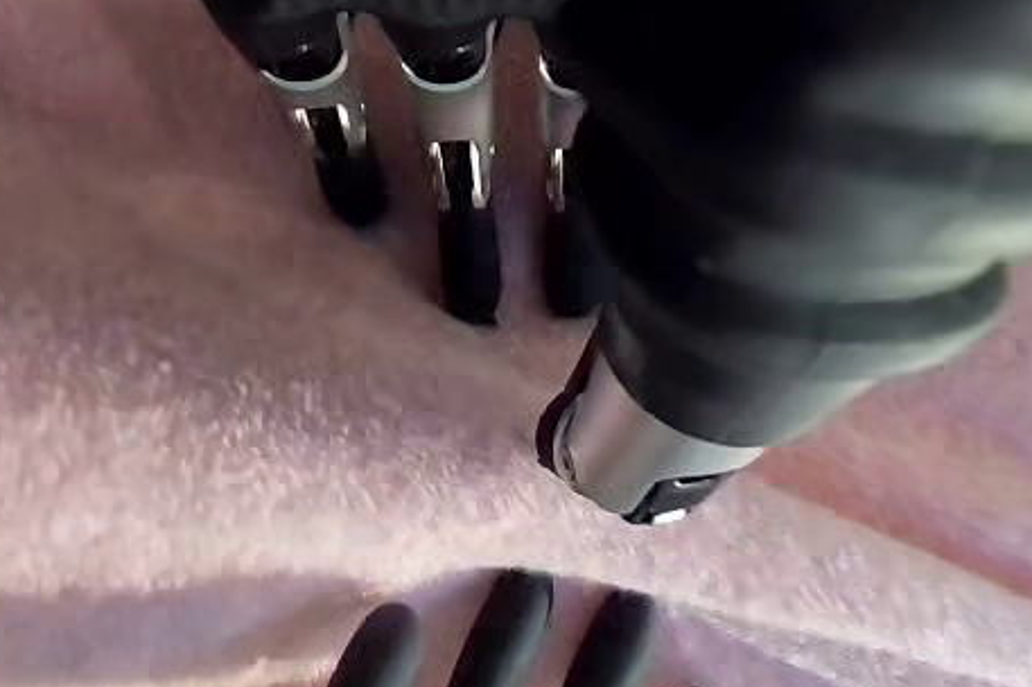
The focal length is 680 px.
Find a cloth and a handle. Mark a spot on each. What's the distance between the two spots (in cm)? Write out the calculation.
Cloth: at (132, 421), depth ≈ 10.9 cm
Handle: at (506, 631), depth ≈ 11.6 cm
Difference across the image ≈ 7.0 cm
Depth difference = 11.6 − 10.9 = 0.7 cm
Straight-line distance = √(difference across the image² + depth difference²) = √(7.0² + 0.7²) = 7.0 cm
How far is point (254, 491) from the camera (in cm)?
11.2
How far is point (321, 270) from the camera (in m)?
0.12
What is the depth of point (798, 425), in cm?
7.5
